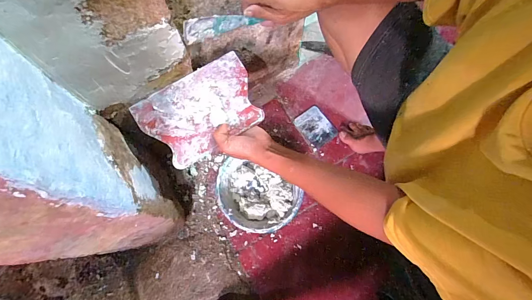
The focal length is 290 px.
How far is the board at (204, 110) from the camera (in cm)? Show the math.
Endpoints: (141, 130), (245, 69)
Real size ≈ 21.4 cm
Size in pixels = √((245 − 141)² + (130 − 69)²) = 121 px
Distance = focal length × real size / size in pixels = 290 × 21.4 / 121 = 51.3 cm
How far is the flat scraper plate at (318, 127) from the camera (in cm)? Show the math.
Endpoints: (303, 112), (327, 142)
Real size ≈ 10.5 cm
Size in pixels = √((327 − 303)² + (142 − 112)²) = 38 px
Distance = focal length × real size / size in pixels = 290 × 10.5 / 38 = 80.1 cm
